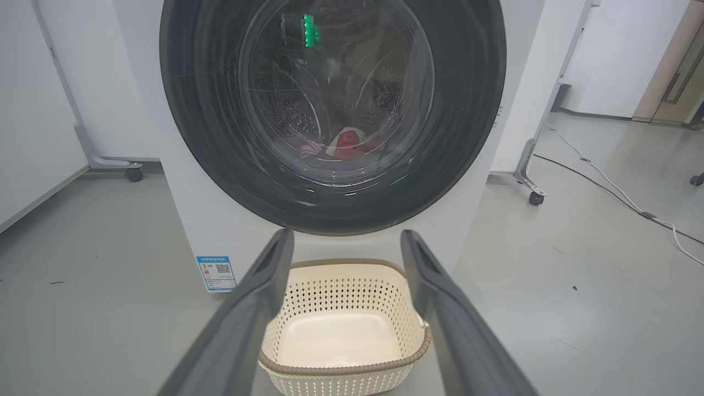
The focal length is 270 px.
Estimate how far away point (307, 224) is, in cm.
44.4
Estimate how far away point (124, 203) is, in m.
0.87
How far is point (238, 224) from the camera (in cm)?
47.6
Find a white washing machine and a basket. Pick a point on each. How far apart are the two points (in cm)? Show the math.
White washing machine: at (321, 100), depth ≈ 45.9 cm
Basket: at (345, 342), depth ≈ 51.0 cm
Offset across the image ≈ 44.6 cm
Depth offset = 51.0 − 45.9 = 5.1 cm
Straight-line distance = √(offset across the image² + depth offset²) = √(44.6² + 5.1²) = 44.9 cm
